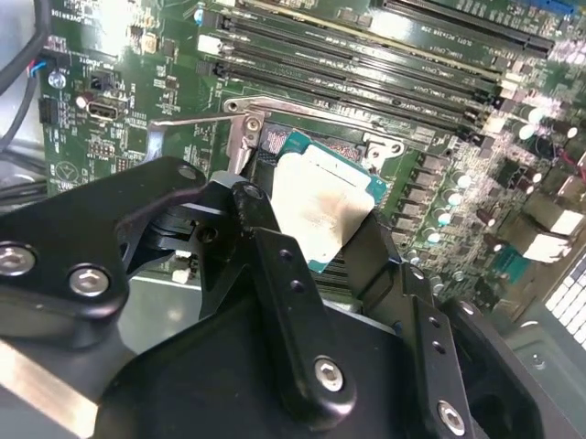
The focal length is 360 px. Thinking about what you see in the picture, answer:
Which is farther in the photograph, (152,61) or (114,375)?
(152,61)

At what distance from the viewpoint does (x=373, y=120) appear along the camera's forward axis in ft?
0.65

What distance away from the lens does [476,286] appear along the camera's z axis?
263 mm

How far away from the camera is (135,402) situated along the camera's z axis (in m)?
0.05

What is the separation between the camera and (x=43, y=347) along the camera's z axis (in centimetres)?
5.9

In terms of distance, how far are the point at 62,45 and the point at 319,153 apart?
139mm

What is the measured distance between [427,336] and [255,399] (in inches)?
1.91

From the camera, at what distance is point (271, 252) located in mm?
88

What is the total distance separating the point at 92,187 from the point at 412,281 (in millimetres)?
97

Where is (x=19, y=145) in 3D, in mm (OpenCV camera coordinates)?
(-160, -42, 211)

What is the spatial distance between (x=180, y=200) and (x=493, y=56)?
6.97 inches

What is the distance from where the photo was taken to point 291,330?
69mm

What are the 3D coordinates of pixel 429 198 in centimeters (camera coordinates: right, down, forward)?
(8.6, -1.2, 22.5)

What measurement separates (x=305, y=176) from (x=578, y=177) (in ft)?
0.56

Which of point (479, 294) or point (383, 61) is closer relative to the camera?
point (383, 61)

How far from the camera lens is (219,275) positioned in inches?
4.38

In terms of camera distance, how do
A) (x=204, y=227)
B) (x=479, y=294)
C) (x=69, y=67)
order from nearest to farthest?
(x=204, y=227), (x=69, y=67), (x=479, y=294)

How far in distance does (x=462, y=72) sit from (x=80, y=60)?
0.638 ft

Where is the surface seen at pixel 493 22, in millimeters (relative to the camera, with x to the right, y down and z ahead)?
(96, -93, 171)

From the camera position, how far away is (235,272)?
0.10m

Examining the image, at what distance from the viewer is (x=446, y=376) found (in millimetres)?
79

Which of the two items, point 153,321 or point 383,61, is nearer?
point 383,61

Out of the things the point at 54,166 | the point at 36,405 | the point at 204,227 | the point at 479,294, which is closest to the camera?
the point at 36,405
